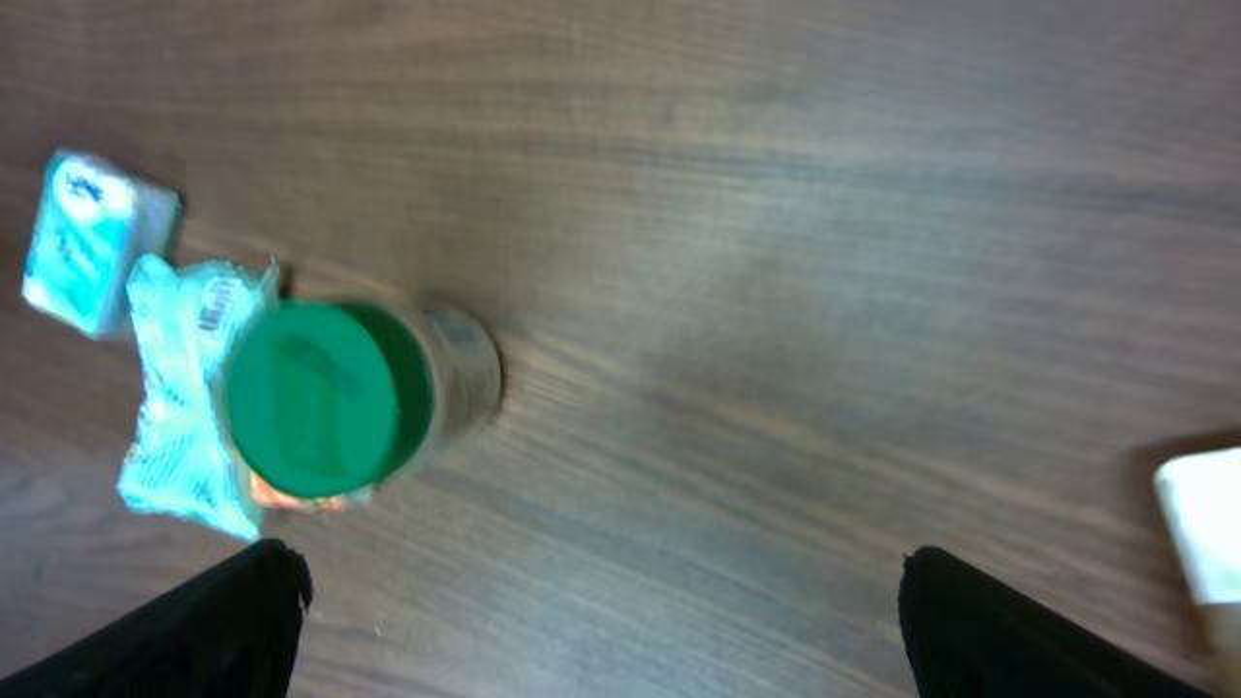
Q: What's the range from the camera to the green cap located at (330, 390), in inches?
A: Maybe 7.7in.
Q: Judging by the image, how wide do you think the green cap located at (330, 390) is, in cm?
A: That'd be about 6.9cm.
